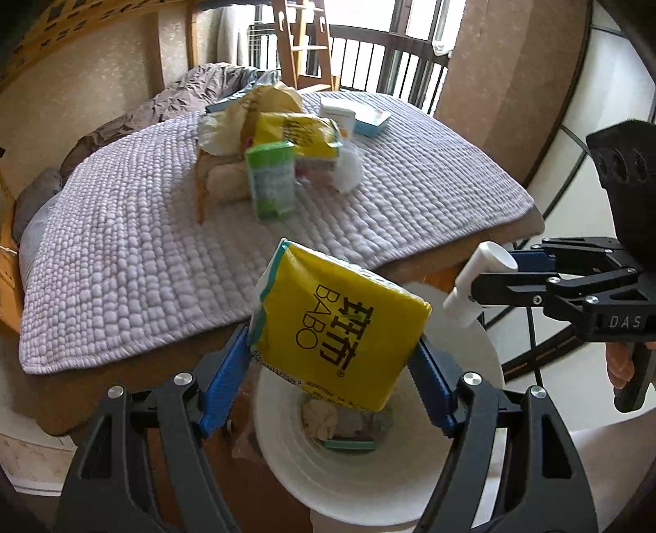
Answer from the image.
Which one is farther, camera-wise: the bin at pixel (369,484) or pixel (260,174)?
bin at pixel (369,484)

If I drew a straight line from pixel (288,68) to the bin at pixel (369,484), how long would it be, in m? Round it. Leave out the unit.
1.50

what is distance between pixel (290,104) and pixel (388,427)
Report lengths in m. Round it. Leave out the unit.
0.50

